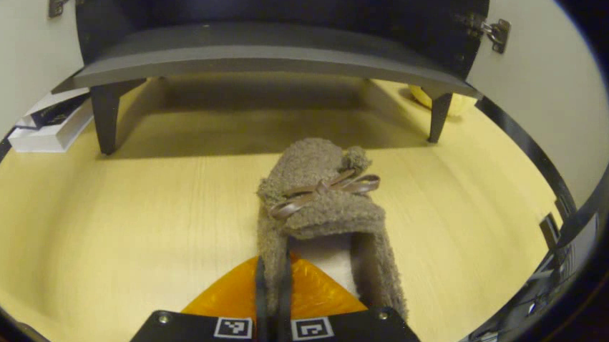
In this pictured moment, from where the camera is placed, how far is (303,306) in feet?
0.257

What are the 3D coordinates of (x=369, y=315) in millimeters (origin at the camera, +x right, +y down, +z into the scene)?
(25, 57, 63)

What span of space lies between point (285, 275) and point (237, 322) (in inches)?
1.80

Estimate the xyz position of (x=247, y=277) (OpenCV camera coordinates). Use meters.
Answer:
(-0.026, 0.062, 0.102)

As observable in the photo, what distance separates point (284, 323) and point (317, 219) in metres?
0.059

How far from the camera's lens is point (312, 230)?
0.362ft

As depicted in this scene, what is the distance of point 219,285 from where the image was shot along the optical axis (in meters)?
0.090

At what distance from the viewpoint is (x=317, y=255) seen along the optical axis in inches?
5.72

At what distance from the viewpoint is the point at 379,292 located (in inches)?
4.24

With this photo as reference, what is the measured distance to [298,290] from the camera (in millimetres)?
91

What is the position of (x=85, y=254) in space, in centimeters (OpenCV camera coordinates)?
(-16.8, 8.3, 10.7)

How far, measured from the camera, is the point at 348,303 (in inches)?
3.18

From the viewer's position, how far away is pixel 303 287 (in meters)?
0.093

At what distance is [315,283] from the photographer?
9.7 centimetres
